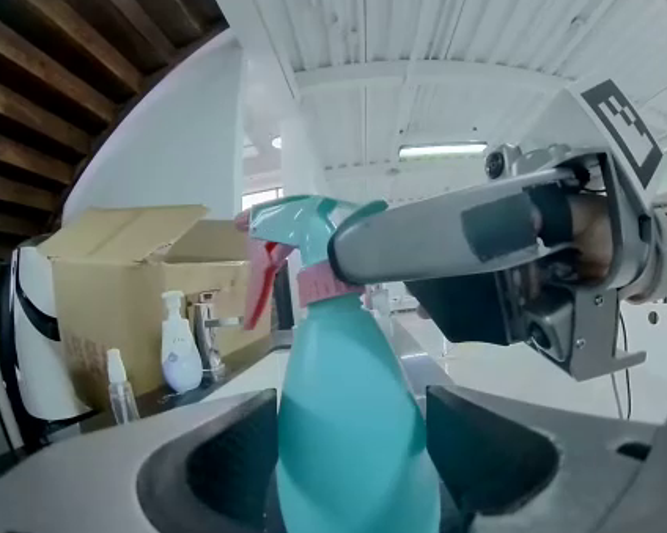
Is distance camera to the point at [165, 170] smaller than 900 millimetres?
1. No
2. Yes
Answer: 1
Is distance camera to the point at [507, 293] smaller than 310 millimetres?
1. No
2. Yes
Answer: 2
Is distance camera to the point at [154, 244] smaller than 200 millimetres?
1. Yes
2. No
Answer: 2
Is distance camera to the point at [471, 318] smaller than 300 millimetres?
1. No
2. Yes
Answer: 2
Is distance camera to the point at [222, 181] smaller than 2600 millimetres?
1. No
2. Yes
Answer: 2
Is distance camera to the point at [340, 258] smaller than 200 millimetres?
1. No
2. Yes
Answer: 2
